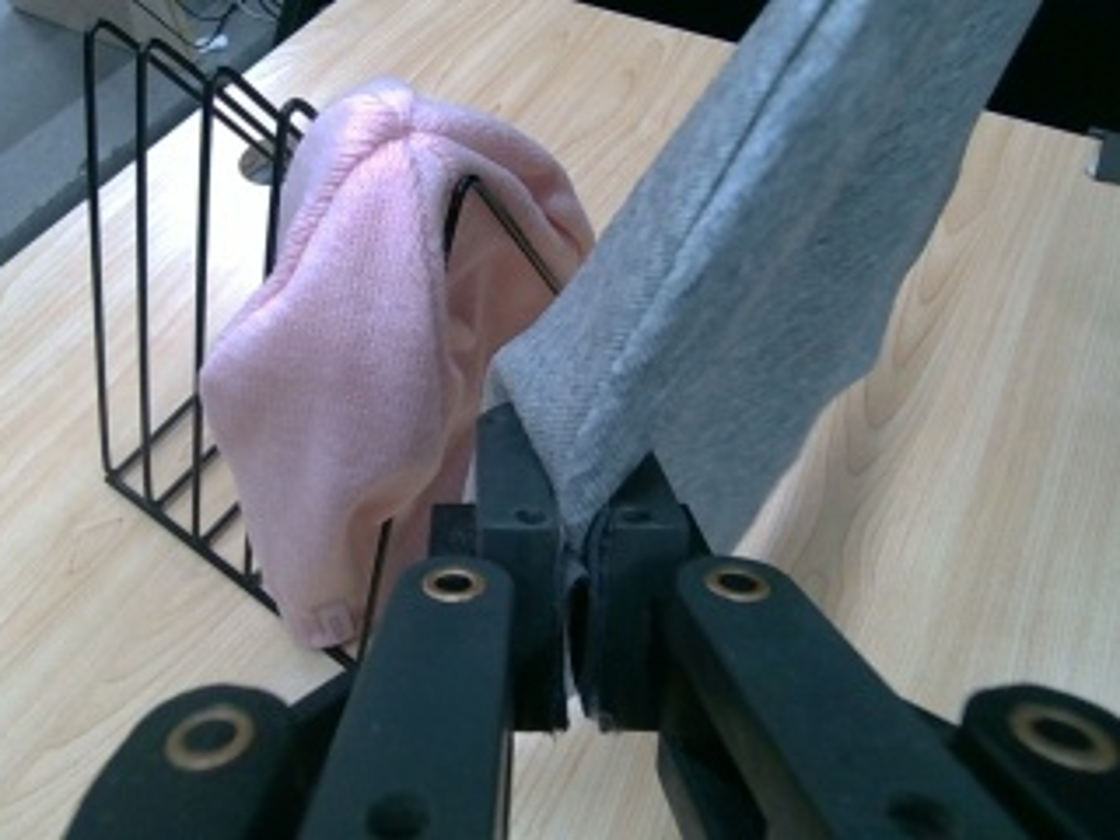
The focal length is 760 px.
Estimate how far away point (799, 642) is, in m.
0.06
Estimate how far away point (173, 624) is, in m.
0.32
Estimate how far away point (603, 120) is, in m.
0.49
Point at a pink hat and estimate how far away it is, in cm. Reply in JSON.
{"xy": [379, 369], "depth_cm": 18.7}
